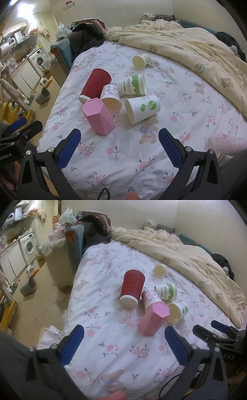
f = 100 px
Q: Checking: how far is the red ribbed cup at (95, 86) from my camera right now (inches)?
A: I'd estimate 12.0 in.
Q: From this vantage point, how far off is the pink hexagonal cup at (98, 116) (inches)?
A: About 7.8 in from the camera.
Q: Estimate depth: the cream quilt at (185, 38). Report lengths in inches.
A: Around 18.9 in.
